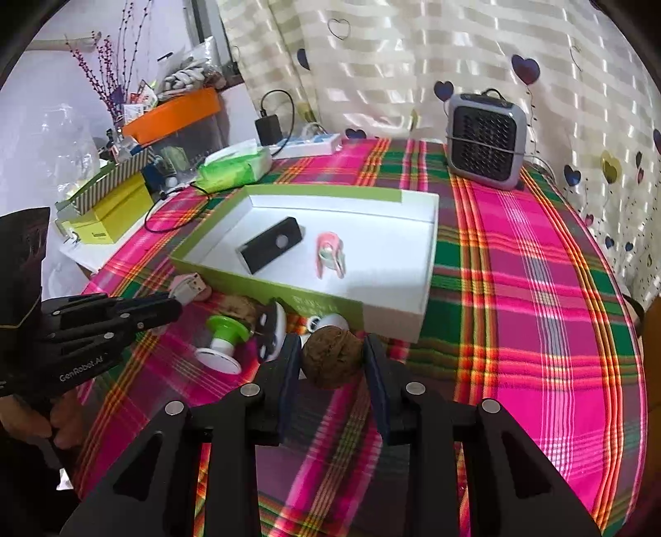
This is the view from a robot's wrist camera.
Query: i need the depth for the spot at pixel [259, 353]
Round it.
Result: 0.16 m.
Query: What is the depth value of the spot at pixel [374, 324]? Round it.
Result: 0.16 m.
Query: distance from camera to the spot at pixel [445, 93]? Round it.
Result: 0.36 m.
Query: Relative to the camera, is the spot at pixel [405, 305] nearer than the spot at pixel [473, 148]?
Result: Yes.
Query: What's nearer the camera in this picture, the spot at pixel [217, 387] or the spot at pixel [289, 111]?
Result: The spot at pixel [217, 387].
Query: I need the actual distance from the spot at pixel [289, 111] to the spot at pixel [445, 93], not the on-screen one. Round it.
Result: 0.35 m.
